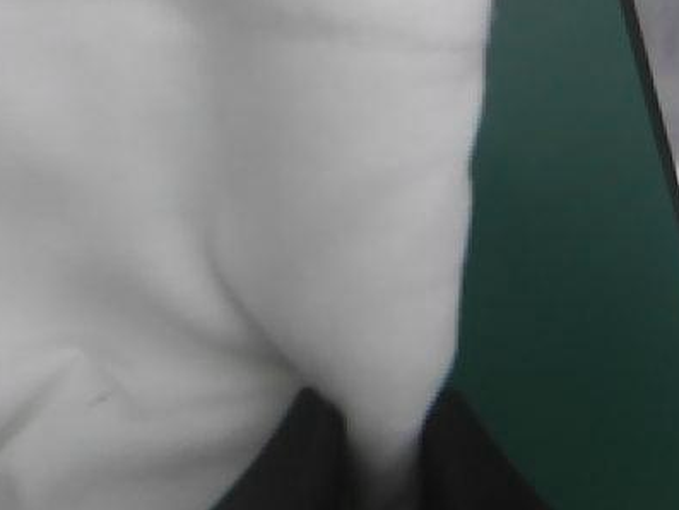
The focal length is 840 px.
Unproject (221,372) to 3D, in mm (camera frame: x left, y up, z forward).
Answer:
(18, -18, 134)

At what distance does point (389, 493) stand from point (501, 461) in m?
0.026

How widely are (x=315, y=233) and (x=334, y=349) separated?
18mm

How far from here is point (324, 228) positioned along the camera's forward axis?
12.7 cm

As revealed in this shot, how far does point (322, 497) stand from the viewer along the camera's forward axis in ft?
0.307

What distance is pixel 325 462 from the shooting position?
0.098 meters

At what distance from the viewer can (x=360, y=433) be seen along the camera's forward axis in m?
0.119

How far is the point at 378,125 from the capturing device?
128 millimetres

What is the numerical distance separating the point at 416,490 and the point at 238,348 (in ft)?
0.118

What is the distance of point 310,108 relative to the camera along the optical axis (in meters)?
0.128

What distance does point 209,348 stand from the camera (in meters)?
0.134

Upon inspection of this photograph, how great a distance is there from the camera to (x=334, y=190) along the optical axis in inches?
5.01

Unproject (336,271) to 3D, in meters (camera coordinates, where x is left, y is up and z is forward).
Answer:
(0.000, -0.002, 0.126)

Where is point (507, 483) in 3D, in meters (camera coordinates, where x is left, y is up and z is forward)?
(-0.018, -0.025, 0.092)

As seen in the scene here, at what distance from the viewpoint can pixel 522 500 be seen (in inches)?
3.48

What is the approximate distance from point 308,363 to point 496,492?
1.72 inches
